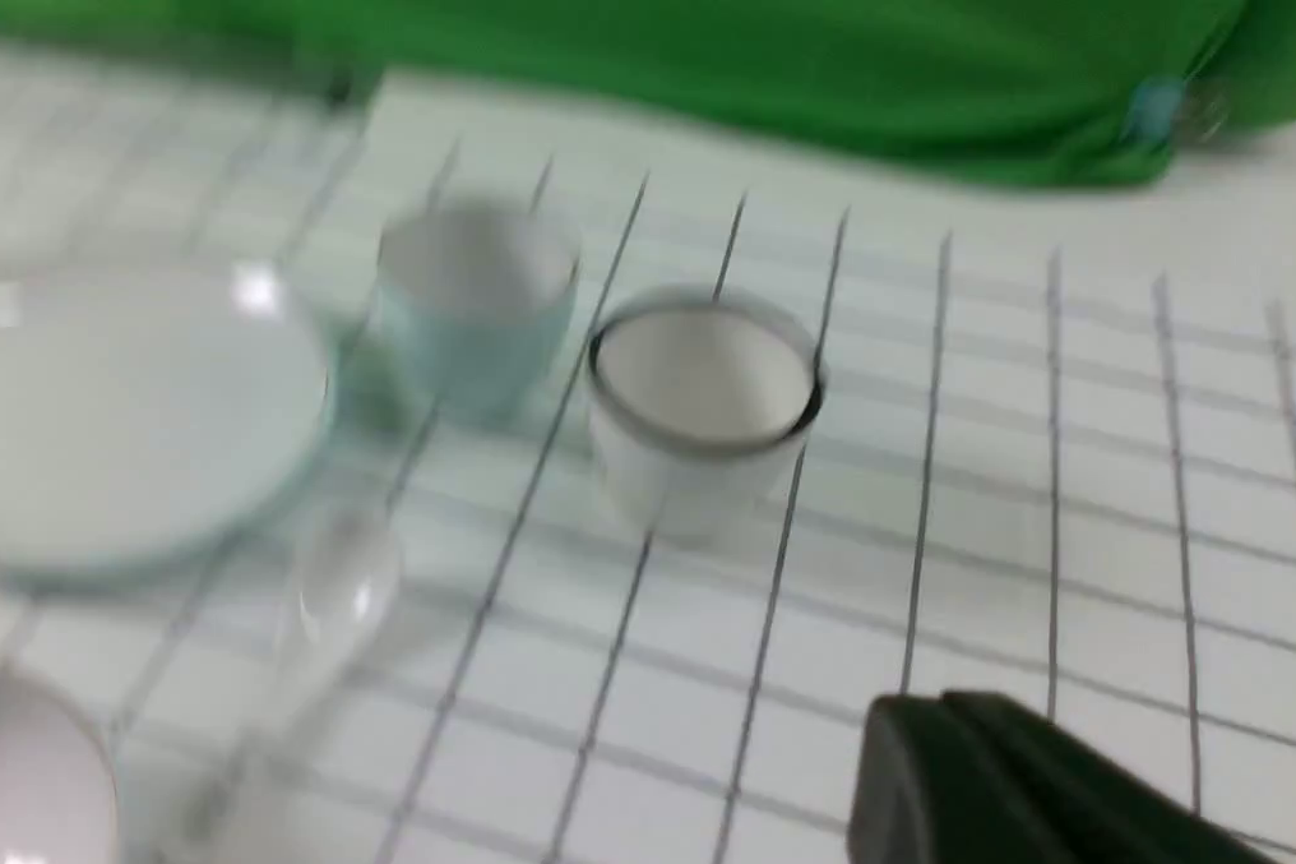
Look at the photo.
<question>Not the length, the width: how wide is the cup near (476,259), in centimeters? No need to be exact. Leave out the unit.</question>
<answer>7</answer>
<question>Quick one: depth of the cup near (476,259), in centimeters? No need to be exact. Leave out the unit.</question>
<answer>42</answer>
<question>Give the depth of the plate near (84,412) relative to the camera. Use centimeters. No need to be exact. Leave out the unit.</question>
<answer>44</answer>
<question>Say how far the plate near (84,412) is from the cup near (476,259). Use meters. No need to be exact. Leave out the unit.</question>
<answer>0.16</answer>
